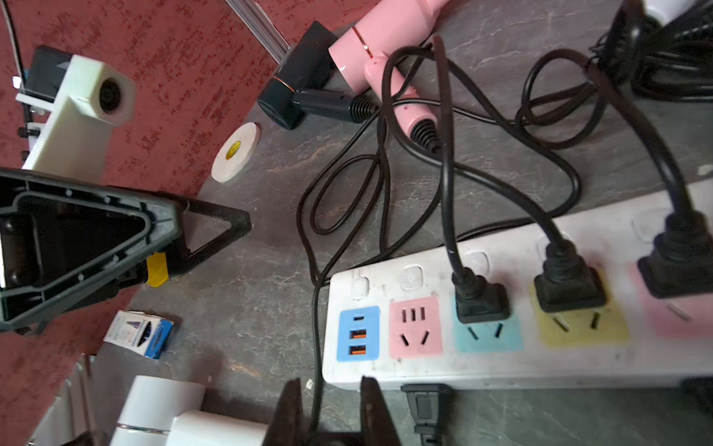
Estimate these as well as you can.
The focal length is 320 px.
Which is nearest the camera out of the surface at (x=510, y=194) and the surface at (x=159, y=322)? Reply in plain English.

Comparing the surface at (x=510, y=194) with the surface at (x=159, y=322), the nearer to the camera is the surface at (x=510, y=194).

Who is nearer to the camera, the loose plug at (x=425, y=404) or the surface at (x=576, y=133)? Reply in plain English.

Between the loose plug at (x=425, y=404) and the surface at (x=576, y=133), the lens is nearest to the loose plug at (x=425, y=404).

I'm trying to tell which is farther from the camera, the surface at (x=2, y=431) or the surface at (x=508, y=254). Reply in plain English.

Comparing the surface at (x=2, y=431) with the surface at (x=508, y=254), the object at greater depth is the surface at (x=2, y=431).

Distance of the surface at (x=445, y=288) from the lens (centimetres)? Reply in plain English.

The estimated depth of the surface at (x=445, y=288) from the camera is 20.4 cm.

what depth is the surface at (x=280, y=252) at
Report lengths in centimetres. Reply in plain English.

The distance from the camera to the surface at (x=280, y=252) is 36.6 cm.

